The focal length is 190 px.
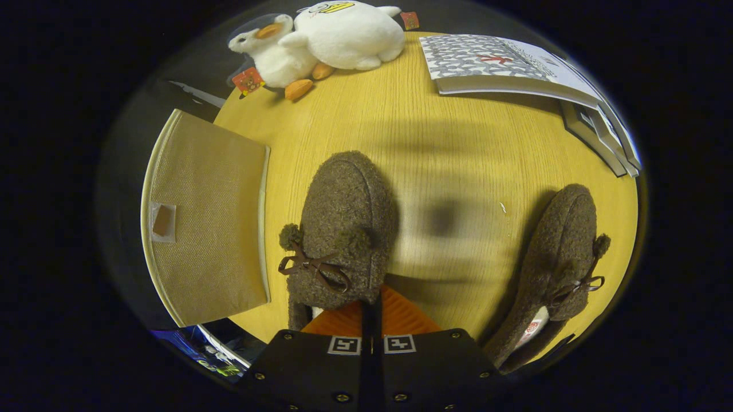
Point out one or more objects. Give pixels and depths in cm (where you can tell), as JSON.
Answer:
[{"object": "beige fabric box", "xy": [209, 217]}, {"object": "brown fuzzy shoe", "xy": [346, 229]}, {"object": "plush duck", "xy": [332, 43]}, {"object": "worktop", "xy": [458, 143], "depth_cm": 16.9}, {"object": "matching shoe", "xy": [558, 269]}]

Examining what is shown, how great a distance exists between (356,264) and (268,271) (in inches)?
7.20

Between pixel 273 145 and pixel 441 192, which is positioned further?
pixel 273 145

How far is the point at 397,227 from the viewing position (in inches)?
7.07

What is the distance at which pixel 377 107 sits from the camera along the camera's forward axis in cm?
19.7

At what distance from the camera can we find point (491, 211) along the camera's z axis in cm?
15.5

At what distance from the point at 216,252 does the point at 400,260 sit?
7.91 inches

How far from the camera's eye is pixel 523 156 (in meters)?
0.15

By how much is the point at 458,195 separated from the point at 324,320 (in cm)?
16.2

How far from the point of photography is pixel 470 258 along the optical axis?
157 millimetres

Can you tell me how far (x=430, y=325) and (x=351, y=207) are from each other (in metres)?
0.10

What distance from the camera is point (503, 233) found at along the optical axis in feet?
0.49

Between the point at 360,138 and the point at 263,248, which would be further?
the point at 263,248

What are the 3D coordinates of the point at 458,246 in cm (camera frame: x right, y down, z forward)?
(8.1, 3.5, 16.2)

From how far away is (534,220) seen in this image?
140 millimetres

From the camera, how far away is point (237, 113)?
303mm

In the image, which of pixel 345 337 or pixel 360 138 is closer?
pixel 345 337

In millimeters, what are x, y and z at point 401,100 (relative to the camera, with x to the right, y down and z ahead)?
(36, -158, 190)
